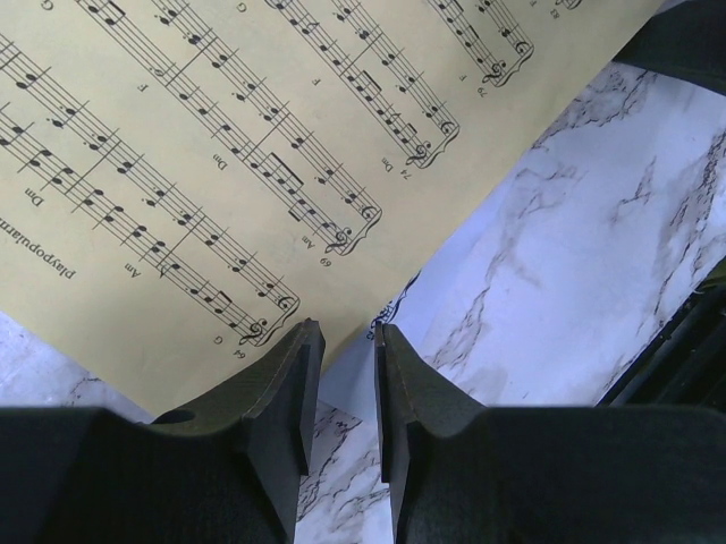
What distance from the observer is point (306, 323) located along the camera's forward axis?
14.2 cm

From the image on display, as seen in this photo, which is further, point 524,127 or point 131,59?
point 524,127

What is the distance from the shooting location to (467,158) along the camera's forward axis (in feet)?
0.532

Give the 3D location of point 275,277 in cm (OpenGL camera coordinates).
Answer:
(-3.0, 0.0, -14.7)

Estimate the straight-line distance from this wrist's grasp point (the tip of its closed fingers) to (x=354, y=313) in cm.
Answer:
1.0

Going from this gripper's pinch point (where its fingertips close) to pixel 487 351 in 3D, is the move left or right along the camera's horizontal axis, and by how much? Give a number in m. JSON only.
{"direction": "right", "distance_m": 0.055}

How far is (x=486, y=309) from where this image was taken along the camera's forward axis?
17.5 cm

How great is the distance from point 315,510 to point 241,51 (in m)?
0.160

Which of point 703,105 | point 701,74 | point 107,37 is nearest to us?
point 107,37

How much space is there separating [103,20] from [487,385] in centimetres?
17.8

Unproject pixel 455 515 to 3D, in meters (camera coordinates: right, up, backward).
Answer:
(0.009, -0.024, -0.044)

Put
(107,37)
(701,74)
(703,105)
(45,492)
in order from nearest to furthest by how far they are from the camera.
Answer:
1. (45,492)
2. (107,37)
3. (701,74)
4. (703,105)

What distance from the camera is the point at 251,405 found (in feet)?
0.262

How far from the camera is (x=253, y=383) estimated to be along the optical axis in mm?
91

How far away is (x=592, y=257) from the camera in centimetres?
18.7

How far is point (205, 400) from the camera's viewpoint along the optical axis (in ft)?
0.270

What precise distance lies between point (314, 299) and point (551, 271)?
9.9cm

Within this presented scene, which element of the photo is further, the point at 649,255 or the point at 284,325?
the point at 649,255

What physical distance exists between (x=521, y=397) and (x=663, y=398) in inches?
3.20

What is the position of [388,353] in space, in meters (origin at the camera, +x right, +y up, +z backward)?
(0.006, -0.019, -0.114)

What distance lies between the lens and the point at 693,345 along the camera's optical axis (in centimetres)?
21.3

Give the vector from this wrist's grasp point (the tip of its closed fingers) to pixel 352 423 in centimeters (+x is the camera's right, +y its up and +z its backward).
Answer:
(0.1, -3.5, -1.5)

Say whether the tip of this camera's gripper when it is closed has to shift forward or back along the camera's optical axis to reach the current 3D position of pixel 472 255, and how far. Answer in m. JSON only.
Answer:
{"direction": "forward", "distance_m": 0.020}

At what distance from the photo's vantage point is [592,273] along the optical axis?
0.618 ft

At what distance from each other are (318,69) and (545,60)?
0.087m

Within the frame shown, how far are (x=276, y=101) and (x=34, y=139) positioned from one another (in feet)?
0.224

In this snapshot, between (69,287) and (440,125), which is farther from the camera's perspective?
(440,125)
